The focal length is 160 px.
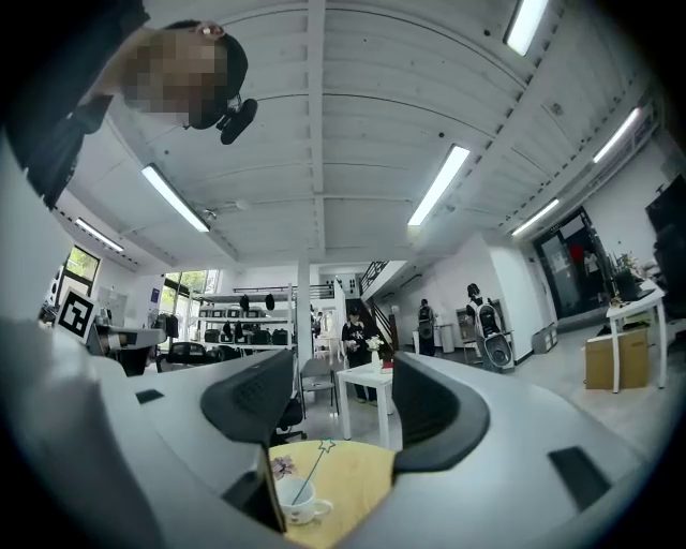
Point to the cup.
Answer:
(295, 499)

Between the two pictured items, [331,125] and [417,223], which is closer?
[331,125]

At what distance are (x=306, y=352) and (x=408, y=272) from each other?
3864 mm

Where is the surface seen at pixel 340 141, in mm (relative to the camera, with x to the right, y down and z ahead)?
(-20, -1325, 1379)

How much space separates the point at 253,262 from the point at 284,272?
417.7 centimetres

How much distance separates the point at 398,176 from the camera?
181.1cm

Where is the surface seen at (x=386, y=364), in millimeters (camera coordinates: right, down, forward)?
(441, 926, 1459)

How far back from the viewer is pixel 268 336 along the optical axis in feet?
8.126

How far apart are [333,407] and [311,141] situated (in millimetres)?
3400

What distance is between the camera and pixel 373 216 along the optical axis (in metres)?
2.536

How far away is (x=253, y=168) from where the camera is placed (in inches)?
60.24

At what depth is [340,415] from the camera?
1.796m

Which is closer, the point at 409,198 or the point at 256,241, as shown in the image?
the point at 409,198

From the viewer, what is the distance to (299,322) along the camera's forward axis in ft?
9.081

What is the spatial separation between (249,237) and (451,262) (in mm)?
4663

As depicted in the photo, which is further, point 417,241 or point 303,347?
point 417,241

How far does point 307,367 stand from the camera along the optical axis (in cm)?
229.2

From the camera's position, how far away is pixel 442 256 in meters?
3.597
